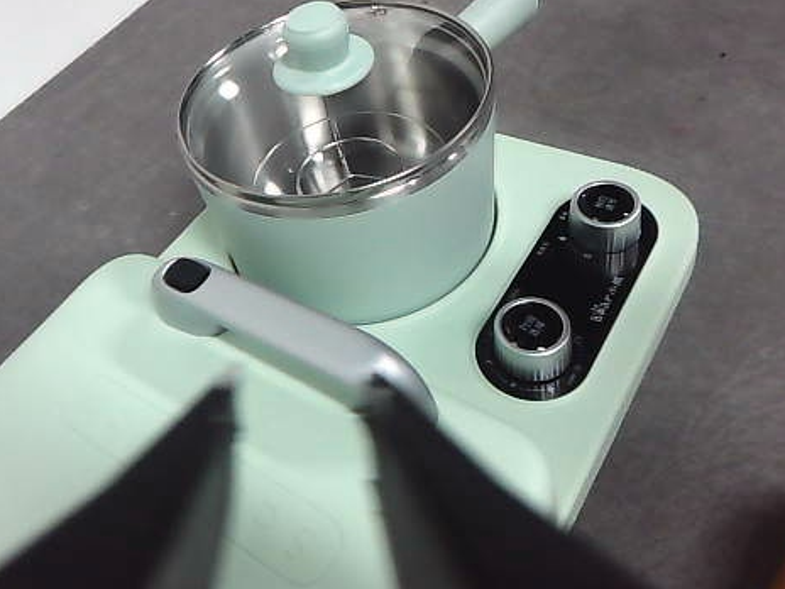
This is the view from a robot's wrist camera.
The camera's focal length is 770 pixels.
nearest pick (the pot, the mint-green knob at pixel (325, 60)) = mint-green knob
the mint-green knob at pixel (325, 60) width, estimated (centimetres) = 4
